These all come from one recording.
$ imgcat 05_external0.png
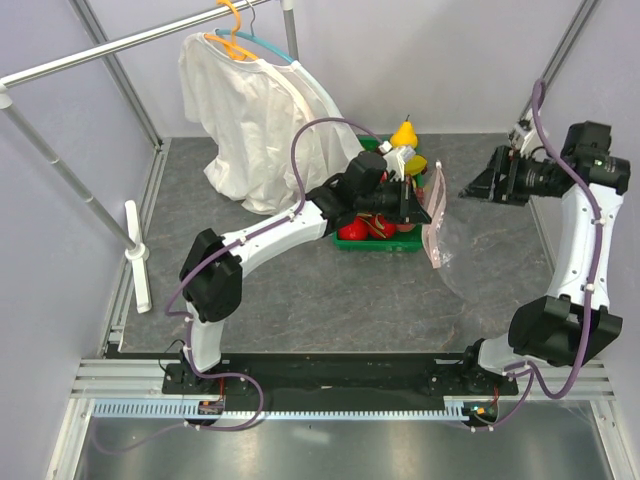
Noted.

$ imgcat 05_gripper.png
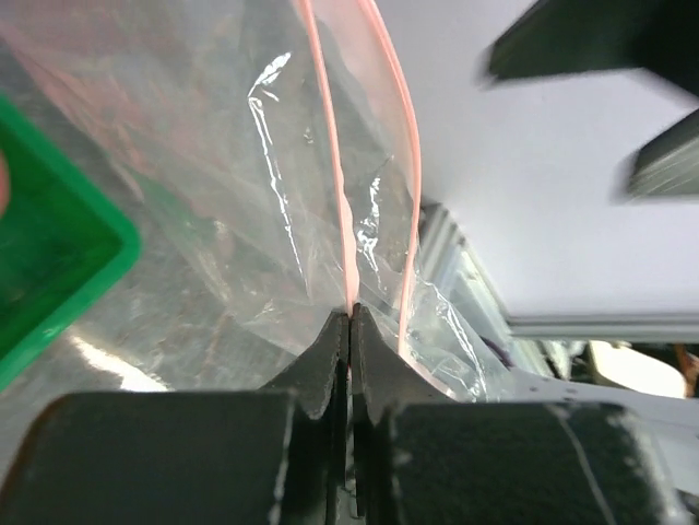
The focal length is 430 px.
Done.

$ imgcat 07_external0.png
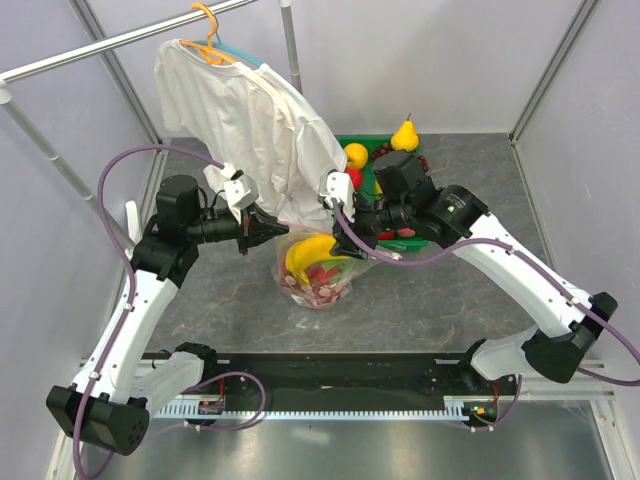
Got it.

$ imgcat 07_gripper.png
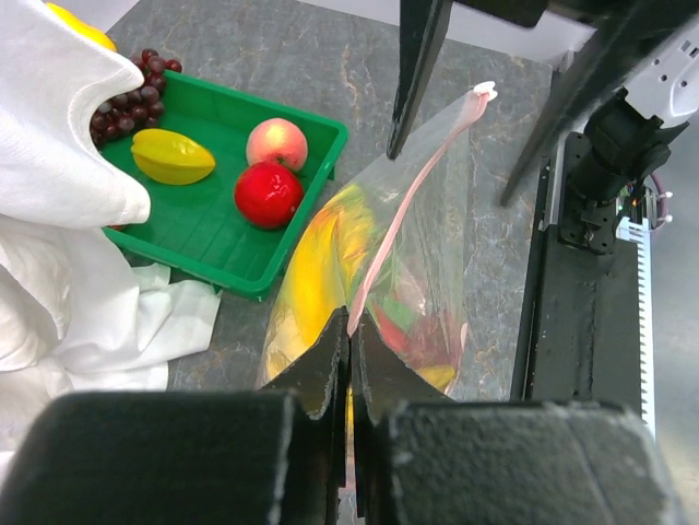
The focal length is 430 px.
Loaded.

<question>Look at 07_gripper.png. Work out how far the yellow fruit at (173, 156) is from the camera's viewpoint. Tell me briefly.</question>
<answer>49.9cm from the camera.</answer>
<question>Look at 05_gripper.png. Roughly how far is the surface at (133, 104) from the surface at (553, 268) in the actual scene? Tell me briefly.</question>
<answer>The distance is about 59.8cm.</answer>
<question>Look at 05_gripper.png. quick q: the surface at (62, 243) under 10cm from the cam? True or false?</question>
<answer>False</answer>
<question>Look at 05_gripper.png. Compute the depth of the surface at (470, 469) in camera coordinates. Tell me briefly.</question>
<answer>Approximately 3.1cm.</answer>
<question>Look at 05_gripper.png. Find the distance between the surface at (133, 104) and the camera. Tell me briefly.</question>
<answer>The depth is 32.6cm.</answer>
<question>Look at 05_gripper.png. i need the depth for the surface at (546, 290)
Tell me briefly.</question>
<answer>70.4cm.</answer>
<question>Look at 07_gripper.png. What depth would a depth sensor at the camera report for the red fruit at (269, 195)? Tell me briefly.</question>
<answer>Maybe 45.8cm.</answer>
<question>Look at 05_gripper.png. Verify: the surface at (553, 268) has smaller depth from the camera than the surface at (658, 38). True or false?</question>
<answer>False</answer>
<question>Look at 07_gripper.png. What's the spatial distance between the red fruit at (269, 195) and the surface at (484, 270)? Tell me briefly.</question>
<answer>Roughly 26.3cm.</answer>
